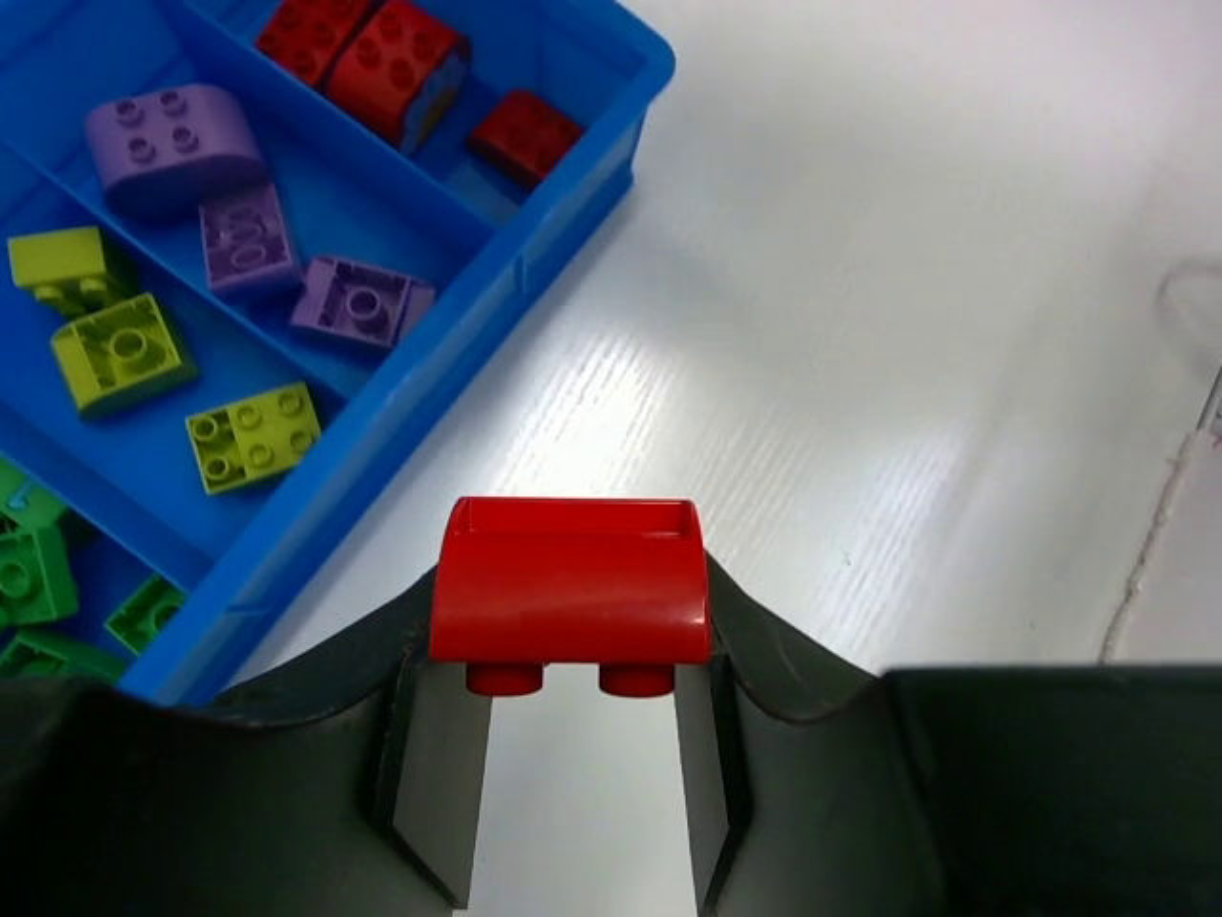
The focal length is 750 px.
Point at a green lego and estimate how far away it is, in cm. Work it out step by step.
Pixel: (121, 354)
Opposite edges: (66, 377), (174, 333)
Span in pixels = √((174 - 66)² + (377 - 333)²) = 117 px
Actual span ≈ 4.4 cm
Distance from the camera = focal length × actual span / span in pixels = 750 × 4.4 / 117 = 28.2 cm
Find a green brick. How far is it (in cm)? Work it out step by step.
Pixel: (249, 440)
Opposite edges: (195, 458), (315, 420)
Span in pixels = √((315 - 195)² + (458 - 420)²) = 126 px
Actual span ≈ 4.8 cm
Distance from the camera = focal length × actual span / span in pixels = 750 × 4.8 / 126 = 28.6 cm
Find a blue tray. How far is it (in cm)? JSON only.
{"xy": [434, 214], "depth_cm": 30.1}
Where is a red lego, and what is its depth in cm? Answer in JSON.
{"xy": [396, 77], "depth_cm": 30.2}
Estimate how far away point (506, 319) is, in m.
0.33
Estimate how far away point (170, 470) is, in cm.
29.9
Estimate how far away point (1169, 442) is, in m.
0.36
